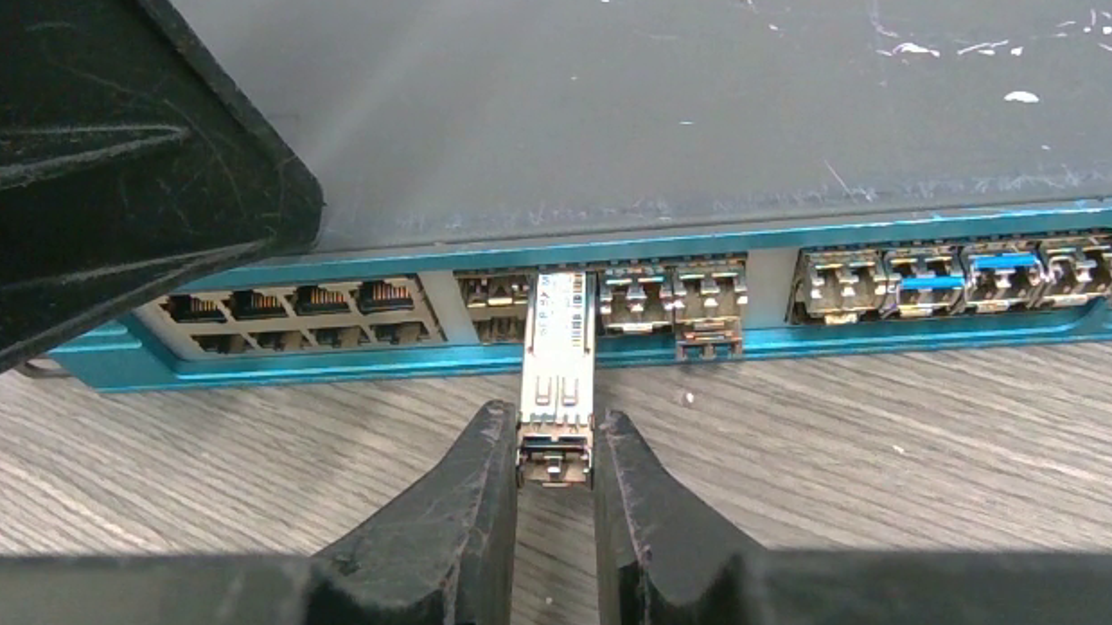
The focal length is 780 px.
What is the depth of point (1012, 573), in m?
0.03
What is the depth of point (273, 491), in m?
0.17
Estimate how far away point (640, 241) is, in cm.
14.3
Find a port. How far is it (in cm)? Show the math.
Pixel: (191, 308)
Edges: (162, 308), (221, 308)
Size in pixels = 221 - 162 = 59 px
Physical size: about 1.2 cm
Depth = focal length * physical size / size in pixels = 780 * 1.2 / 59 = 15.9 cm
